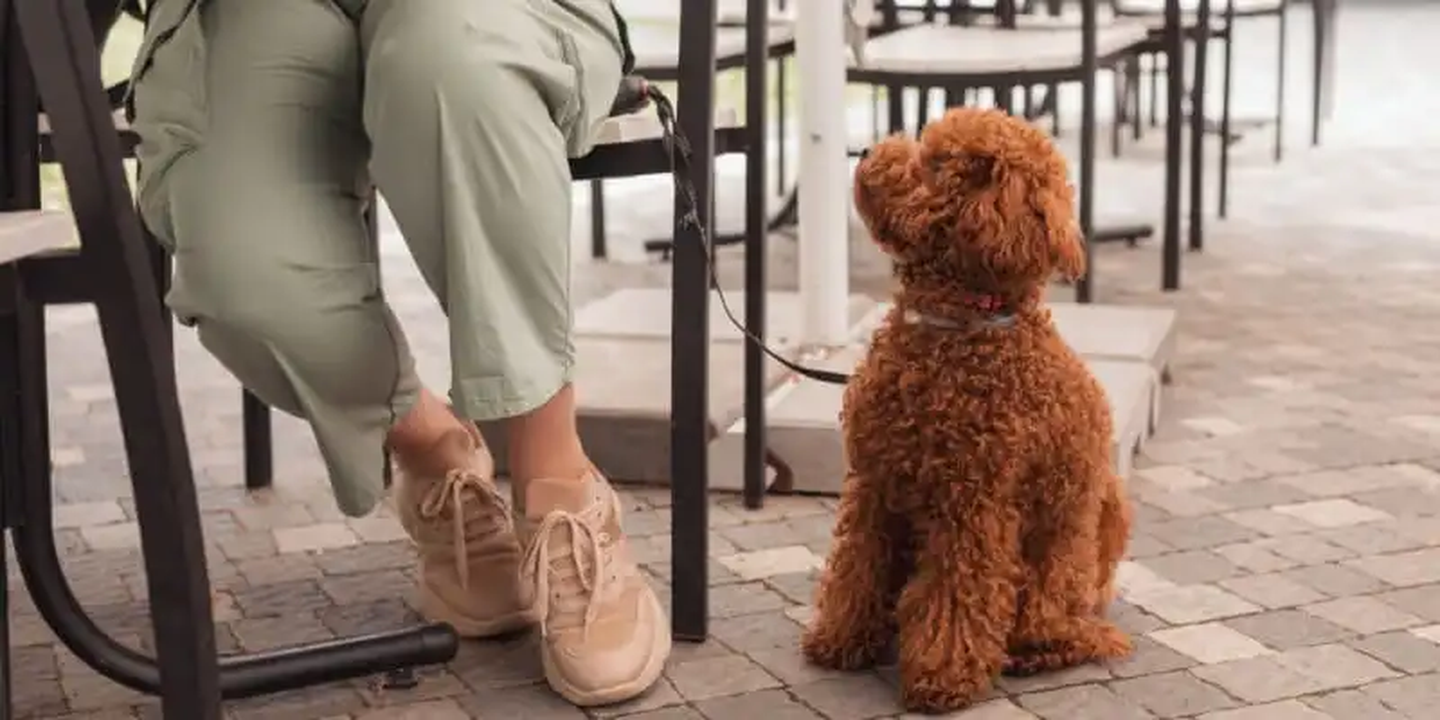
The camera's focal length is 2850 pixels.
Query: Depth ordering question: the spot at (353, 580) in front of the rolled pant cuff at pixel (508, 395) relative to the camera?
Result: no
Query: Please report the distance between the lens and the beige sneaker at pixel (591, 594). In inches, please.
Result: Somewhere near 117.6 in.
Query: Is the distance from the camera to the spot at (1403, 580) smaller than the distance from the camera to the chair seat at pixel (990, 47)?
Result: yes
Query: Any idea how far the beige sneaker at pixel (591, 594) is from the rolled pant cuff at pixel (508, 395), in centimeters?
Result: Around 29.4 cm.
